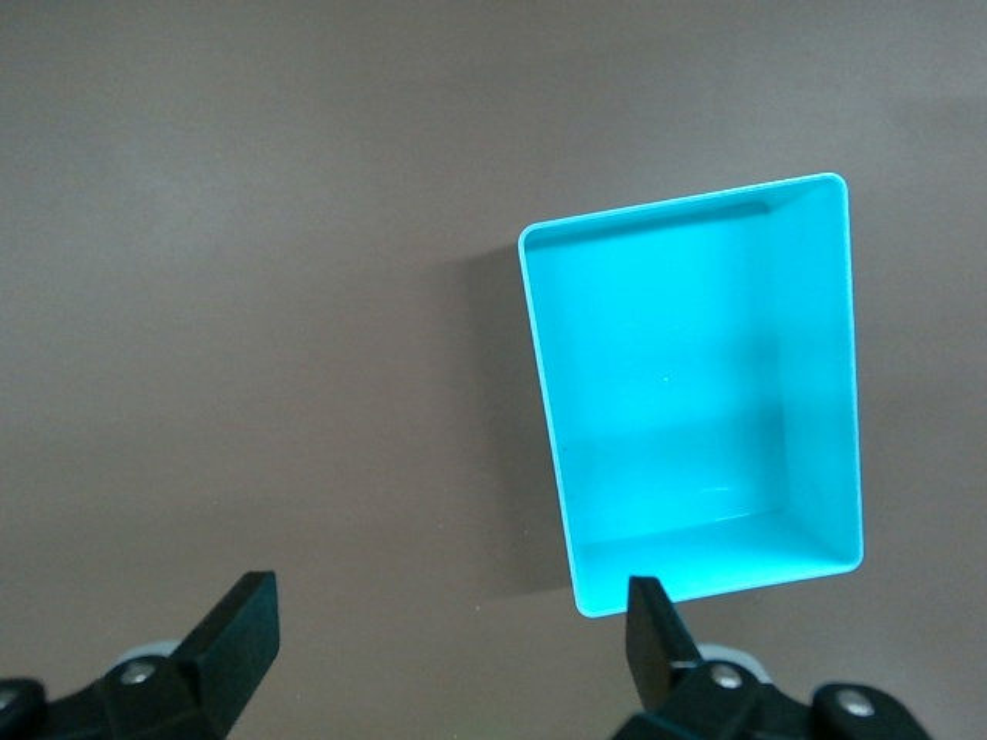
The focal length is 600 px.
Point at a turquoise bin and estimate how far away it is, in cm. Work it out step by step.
Location: (694, 316)
Edges: (547, 421), (855, 371)
Size in the image = √((855 − 547)² + (421 − 371)²) = 312 px
Actual size ≈ 25.4 cm
Distance = focal length × actual size ÷ size in the image = 600 × 25.4 ÷ 312 = 48.8 cm
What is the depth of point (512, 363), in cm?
54.5
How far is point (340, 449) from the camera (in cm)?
55.6
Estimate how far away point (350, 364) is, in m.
0.541
